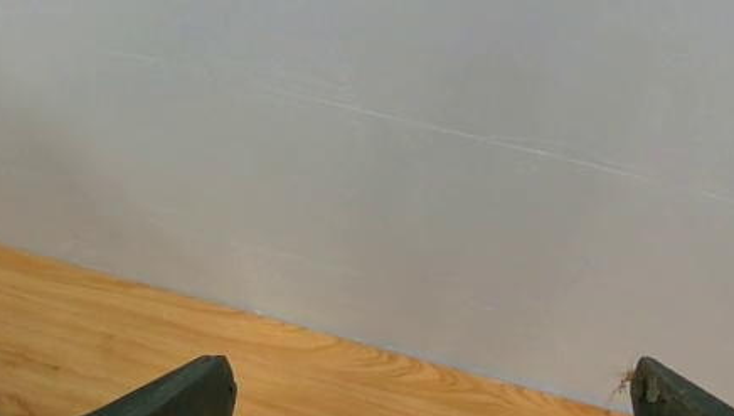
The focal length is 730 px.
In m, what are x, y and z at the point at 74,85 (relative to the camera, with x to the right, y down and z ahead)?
(-0.185, -0.077, 0.497)

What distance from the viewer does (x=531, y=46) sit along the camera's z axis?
36.7 cm

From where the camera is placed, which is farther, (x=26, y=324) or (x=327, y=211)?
(x=26, y=324)

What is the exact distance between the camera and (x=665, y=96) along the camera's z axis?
35.8 cm

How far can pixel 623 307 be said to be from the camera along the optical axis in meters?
0.471

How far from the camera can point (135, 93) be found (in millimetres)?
485

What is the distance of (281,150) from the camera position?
47.6 centimetres

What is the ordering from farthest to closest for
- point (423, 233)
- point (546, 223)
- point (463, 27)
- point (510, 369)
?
point (510, 369) → point (423, 233) → point (546, 223) → point (463, 27)

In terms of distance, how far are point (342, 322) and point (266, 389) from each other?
0.079 metres

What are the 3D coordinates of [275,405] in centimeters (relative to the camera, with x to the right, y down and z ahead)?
(-7.0, 15.2, 55.7)

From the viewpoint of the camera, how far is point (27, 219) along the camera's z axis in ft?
2.067

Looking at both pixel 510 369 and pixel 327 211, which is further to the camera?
pixel 510 369

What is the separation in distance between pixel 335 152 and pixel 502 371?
23.0 cm

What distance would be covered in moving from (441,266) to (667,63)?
214mm

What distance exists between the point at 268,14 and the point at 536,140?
0.161 metres

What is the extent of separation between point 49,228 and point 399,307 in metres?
0.299

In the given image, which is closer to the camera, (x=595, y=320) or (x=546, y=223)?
(x=546, y=223)

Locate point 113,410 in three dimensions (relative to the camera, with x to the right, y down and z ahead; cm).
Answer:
(-3.9, 3.2, 11.5)

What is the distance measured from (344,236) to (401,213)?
5.4 centimetres

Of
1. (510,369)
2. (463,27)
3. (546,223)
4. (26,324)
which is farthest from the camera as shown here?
(26,324)

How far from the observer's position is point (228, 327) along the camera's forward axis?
609mm

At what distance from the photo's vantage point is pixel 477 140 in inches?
16.45

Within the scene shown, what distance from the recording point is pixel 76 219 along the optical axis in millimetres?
606
